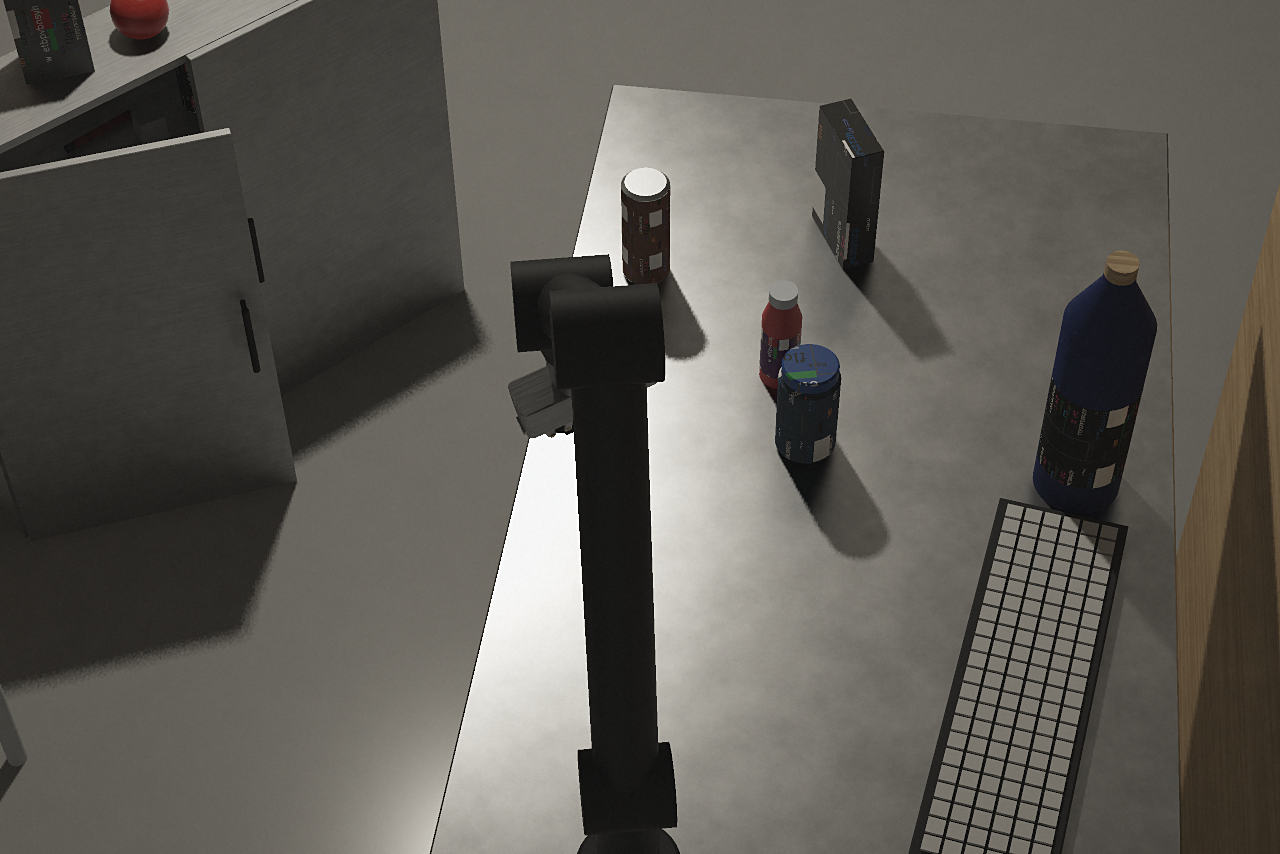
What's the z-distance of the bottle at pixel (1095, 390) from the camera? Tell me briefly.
Maybe 2.11 m.
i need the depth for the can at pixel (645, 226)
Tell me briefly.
2.39 m from the camera.
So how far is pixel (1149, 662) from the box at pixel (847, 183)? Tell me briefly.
The distance is about 0.62 m.
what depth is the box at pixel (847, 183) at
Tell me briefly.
It's roughly 2.39 m from the lens.
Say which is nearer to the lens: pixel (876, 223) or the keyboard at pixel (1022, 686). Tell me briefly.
That's the keyboard at pixel (1022, 686).
